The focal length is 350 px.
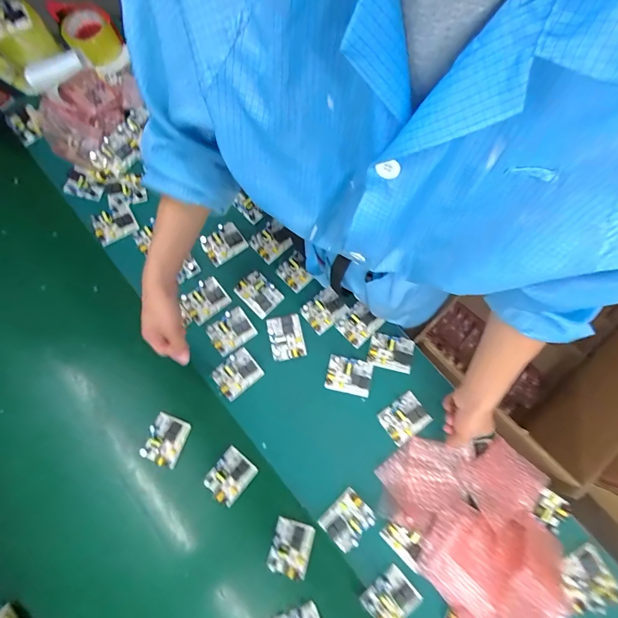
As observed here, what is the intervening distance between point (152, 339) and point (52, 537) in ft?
1.750

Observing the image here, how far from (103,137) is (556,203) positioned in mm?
842

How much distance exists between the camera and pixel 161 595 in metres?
0.760

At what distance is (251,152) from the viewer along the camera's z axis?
30.0cm

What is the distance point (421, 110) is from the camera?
0.745 feet

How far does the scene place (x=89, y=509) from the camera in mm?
758

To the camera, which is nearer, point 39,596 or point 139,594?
point 39,596

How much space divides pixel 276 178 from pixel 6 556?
0.857 metres

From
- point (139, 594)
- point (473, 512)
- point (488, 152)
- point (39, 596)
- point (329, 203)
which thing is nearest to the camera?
point (488, 152)

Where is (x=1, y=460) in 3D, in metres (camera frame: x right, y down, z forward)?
(-0.641, 0.316, 0.725)

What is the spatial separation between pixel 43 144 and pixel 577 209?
103.9 cm

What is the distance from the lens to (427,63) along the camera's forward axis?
22.4 cm

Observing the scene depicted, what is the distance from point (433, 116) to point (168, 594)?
100.7 cm

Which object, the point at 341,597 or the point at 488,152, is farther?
the point at 341,597

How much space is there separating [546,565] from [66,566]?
2.907ft

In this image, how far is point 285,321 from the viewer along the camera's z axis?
0.680m

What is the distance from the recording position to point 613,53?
0.563ft

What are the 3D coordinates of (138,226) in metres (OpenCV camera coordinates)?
(-0.357, -0.174, 0.730)

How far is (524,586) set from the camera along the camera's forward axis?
53.6cm

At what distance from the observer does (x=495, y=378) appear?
490 millimetres

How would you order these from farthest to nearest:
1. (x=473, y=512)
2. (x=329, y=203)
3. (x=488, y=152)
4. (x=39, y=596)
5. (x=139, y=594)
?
(x=139, y=594), (x=39, y=596), (x=473, y=512), (x=329, y=203), (x=488, y=152)

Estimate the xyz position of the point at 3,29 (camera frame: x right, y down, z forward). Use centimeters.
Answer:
(-64.0, -58.5, 73.0)

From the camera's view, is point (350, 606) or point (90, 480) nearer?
point (350, 606)
